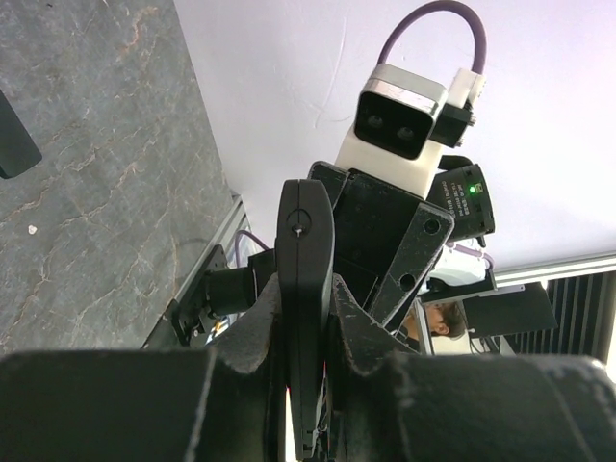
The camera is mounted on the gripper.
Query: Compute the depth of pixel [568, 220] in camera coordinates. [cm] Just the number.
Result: 81.4
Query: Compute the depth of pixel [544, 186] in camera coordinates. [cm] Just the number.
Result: 78.0
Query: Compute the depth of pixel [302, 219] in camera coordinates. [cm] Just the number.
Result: 9.6
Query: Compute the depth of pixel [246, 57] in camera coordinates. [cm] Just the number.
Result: 66.8
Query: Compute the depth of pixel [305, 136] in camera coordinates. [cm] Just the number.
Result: 73.6
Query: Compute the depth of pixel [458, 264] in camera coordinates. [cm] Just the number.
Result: 46.2
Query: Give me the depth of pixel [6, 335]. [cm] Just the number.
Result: 23.3
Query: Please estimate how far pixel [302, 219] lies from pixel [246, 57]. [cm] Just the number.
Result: 66.0
